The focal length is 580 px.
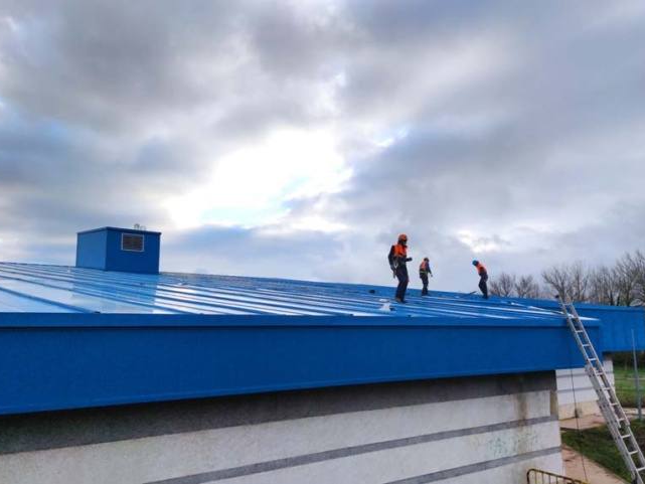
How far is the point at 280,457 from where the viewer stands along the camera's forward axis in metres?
5.67

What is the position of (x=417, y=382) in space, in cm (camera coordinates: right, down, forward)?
(113, 168, 690)

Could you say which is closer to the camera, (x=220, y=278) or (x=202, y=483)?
(x=202, y=483)

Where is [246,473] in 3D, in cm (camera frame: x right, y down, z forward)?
(-71, 216, 545)

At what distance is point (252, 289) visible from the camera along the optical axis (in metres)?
12.0

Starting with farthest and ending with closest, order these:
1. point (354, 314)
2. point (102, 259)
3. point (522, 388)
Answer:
point (102, 259) → point (522, 388) → point (354, 314)

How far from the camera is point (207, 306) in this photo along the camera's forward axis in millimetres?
6291

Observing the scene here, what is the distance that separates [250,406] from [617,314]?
19163 millimetres

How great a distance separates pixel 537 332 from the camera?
24.8 feet

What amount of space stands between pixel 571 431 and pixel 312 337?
14.8 metres

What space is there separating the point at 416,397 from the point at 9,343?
447 cm

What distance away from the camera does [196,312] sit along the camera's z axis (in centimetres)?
534

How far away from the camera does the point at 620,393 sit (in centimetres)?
2665

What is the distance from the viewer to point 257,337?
5.09 m

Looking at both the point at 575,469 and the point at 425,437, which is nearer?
the point at 425,437

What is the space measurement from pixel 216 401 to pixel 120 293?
3212mm

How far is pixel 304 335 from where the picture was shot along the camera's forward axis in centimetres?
539

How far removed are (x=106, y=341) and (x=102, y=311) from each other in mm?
538

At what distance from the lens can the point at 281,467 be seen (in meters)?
5.66

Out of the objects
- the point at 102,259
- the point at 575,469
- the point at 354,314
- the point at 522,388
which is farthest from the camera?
the point at 102,259

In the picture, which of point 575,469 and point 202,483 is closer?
point 202,483

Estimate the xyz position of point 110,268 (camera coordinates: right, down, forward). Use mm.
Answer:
(-5903, 730, 16382)

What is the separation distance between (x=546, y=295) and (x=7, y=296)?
68.2 metres
